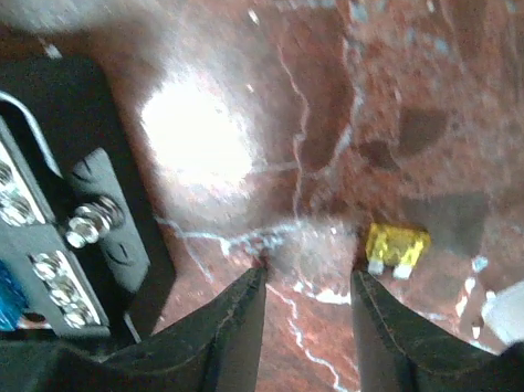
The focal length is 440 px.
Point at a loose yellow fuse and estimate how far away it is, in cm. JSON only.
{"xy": [395, 249], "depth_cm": 14.0}
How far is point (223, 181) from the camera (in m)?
0.132
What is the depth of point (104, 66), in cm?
11.4
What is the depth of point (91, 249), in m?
0.128
